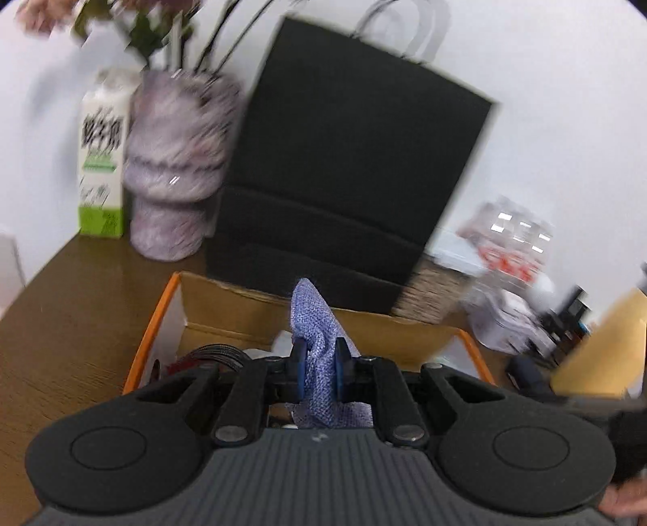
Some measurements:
1. How far apart, point to point, are the point at (155,122) and the point at (70,253)? Use cm.
21.7 centimetres
2. Give the depth of the point at (506,287) relative to the camera. Use cm.
47.9 centimetres
3. Am I right that the point at (70,253) is closer to the camera than the point at (155,122), or not? (yes/no)
No
4. What is the distance between the camera and the point at (305,314)? Use cm.
14.5 centimetres
